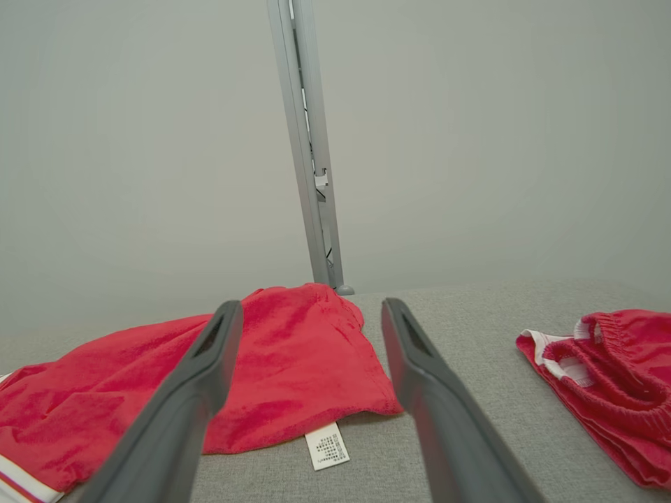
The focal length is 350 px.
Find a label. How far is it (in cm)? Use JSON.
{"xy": [327, 449], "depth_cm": 23.8}
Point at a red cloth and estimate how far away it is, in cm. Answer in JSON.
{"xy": [653, 388], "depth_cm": 20.2}
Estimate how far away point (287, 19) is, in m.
0.588
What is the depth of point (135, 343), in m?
0.331
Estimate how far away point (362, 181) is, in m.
0.679
